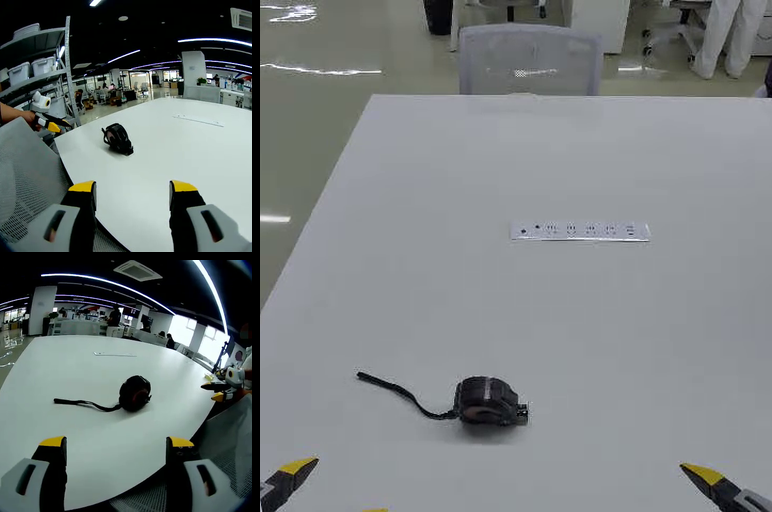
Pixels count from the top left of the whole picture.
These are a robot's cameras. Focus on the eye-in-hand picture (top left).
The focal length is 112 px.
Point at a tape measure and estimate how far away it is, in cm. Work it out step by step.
Pixel: (118, 138)
Edges: (110, 125), (122, 154)
Size in the image = √((122 - 110)² + (154 - 125)²) = 31 px
Real size ≈ 9.8 cm
Depth = focal length × real size / size in the image = 112 × 9.8 / 31 = 35.4 cm
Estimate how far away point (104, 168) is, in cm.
29.3
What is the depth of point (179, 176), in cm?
23.2
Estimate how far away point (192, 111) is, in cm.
65.7
